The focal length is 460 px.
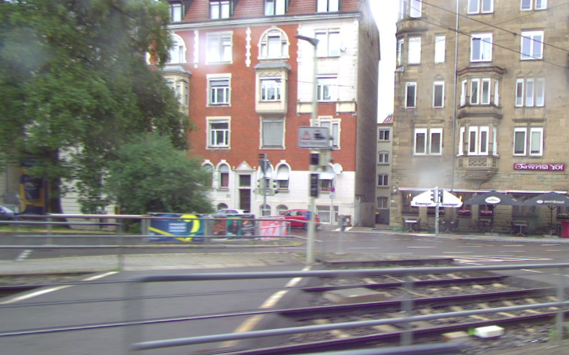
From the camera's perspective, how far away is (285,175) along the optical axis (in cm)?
3811

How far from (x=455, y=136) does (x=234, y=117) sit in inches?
721

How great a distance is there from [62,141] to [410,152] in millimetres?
24830

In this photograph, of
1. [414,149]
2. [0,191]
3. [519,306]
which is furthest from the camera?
[0,191]

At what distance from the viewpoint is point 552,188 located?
28.8 meters

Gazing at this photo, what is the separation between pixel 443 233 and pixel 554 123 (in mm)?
12787

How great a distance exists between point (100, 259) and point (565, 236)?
80.3 ft

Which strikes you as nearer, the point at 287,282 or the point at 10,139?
the point at 287,282

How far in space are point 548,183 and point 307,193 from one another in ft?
60.5

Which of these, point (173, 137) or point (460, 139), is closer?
point (173, 137)

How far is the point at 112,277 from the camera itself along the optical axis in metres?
8.26

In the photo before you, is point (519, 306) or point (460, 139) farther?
point (460, 139)

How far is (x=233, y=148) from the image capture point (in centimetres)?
3977

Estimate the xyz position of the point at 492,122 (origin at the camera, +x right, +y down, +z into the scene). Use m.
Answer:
(15.45, -3.97, 32.72)

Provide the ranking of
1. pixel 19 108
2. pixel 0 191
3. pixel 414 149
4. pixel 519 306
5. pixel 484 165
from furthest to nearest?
pixel 0 191
pixel 414 149
pixel 484 165
pixel 19 108
pixel 519 306

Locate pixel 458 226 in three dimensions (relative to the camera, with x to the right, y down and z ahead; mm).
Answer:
(12849, 3439, 32229)

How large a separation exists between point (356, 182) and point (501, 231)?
12453mm

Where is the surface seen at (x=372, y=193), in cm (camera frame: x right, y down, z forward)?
(922, 160, 4688)

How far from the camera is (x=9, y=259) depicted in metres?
10.1

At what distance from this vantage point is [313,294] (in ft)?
25.0

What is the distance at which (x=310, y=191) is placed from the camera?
34.5 m

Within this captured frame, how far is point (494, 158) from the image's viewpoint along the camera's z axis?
32643mm

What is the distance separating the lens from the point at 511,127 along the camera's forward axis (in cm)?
3246
